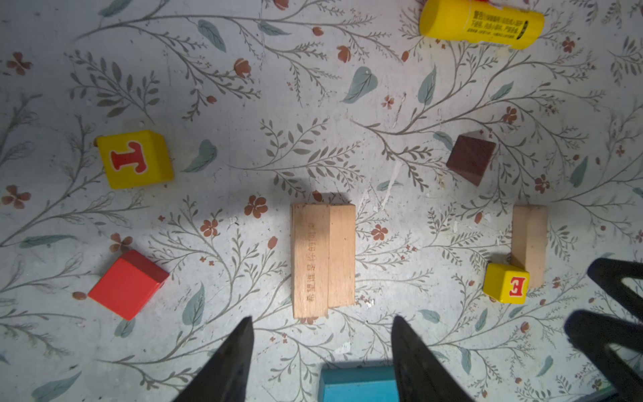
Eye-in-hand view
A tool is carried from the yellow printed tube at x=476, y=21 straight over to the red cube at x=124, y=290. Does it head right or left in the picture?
left
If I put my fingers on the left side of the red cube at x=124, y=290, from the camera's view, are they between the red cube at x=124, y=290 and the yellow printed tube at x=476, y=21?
no
